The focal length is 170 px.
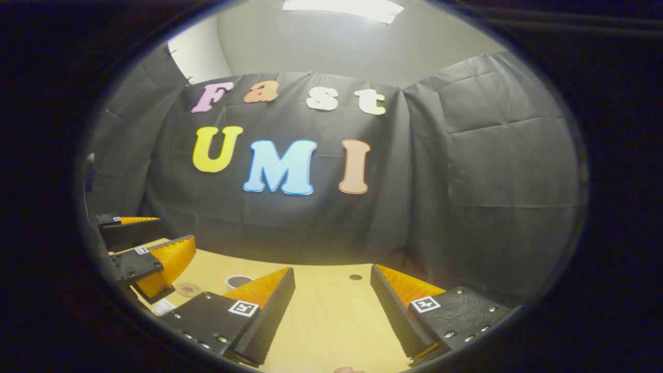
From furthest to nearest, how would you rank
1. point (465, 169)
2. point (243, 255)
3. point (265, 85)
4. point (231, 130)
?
point (265, 85) > point (231, 130) > point (243, 255) > point (465, 169)

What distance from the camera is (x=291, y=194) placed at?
0.793 metres

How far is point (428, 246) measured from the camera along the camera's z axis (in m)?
0.660

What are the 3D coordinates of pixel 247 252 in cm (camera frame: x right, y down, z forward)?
(-43.7, 35.7, 71.6)

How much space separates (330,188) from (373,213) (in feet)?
0.883

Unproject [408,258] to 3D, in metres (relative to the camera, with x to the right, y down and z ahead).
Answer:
(0.405, 0.410, 0.754)

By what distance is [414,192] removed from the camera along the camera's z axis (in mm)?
828

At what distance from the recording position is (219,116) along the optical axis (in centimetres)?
80.7

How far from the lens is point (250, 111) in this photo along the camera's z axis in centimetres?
86.2

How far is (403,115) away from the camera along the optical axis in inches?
35.77

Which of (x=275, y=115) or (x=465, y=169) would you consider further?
(x=275, y=115)

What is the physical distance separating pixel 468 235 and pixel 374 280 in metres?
0.631

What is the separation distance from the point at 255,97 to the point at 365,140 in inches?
33.07

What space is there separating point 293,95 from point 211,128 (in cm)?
60.1

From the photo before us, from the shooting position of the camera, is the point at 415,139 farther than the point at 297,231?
Yes

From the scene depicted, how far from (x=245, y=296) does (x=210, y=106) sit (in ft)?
4.430

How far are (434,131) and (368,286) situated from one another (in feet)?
2.955

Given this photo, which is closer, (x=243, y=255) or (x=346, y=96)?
(x=243, y=255)

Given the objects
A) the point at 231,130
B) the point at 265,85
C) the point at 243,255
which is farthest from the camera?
the point at 265,85

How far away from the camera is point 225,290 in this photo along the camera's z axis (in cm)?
34.5

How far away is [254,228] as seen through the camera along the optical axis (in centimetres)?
74.3

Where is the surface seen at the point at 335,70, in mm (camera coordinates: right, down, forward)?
(23, -1164, 1052)

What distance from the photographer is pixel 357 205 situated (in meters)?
0.832
